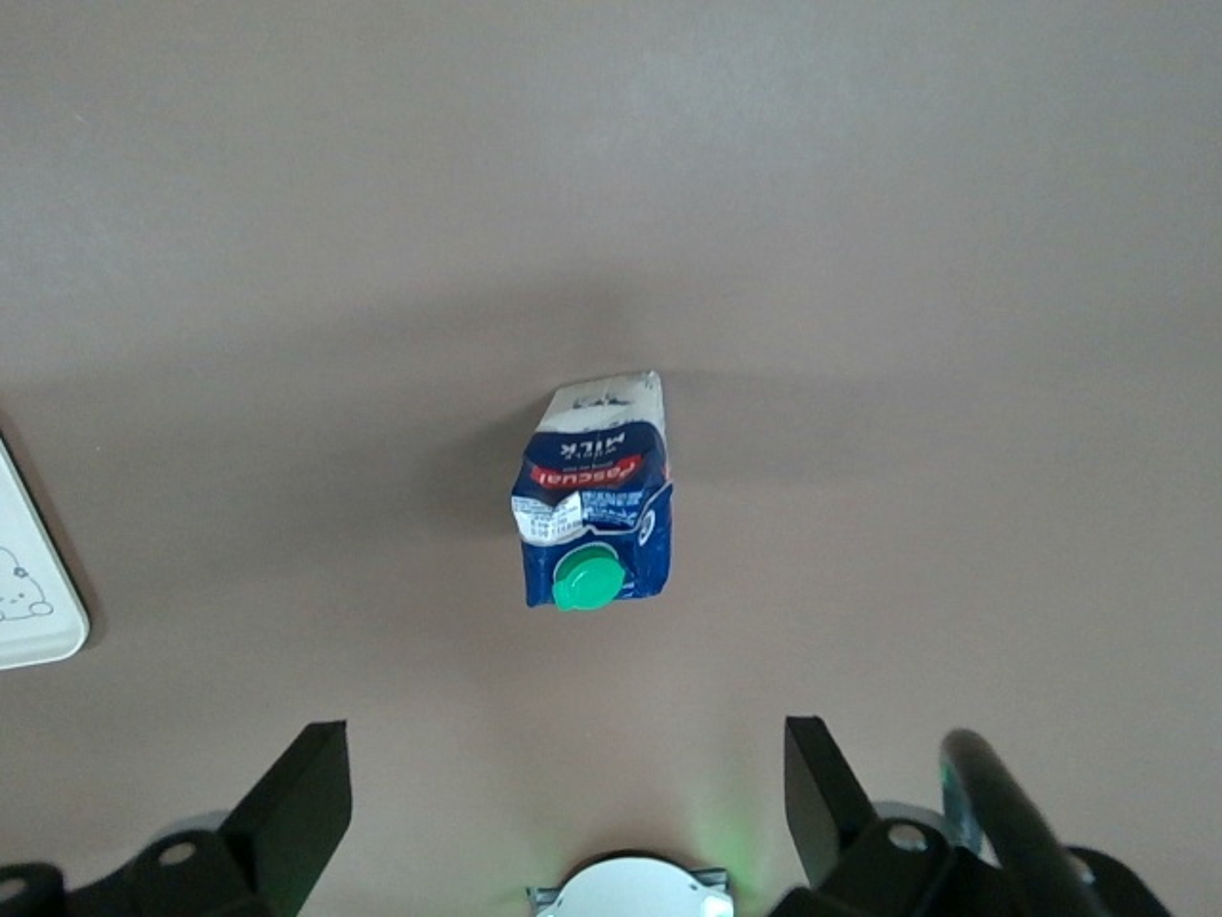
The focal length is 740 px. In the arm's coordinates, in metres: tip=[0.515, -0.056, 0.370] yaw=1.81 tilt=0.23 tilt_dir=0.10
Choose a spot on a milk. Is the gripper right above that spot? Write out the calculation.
Milk: pixel (594, 499)
Going straight down, the gripper lands at: (608, 380)
Gap right in the picture ≈ -0.002 m
Gap up in the picture ≈ -0.019 m
Picture right, in the arm's axes = (cos(yaw), sin(yaw)) = (cos(1.81), sin(1.81)) = (-0.237, 0.972)
Picture up, in the arm's axes = (-sin(yaw), cos(yaw)) = (-0.972, -0.237)
Move = gap right · picture right + gap up · picture up = -0.002 · (-0.237, 0.972) + (-0.019) · (-0.972, -0.237) = (0.019, 0.003) m
New position = tip + move = (0.515, -0.056) + (0.019, 0.003) = (0.534, -0.053) m
Length of the move = √(0.019² + 0.003²) = 0.019 m
Lined up (within 0.02 m)? 0.019 < 0.02, so yes
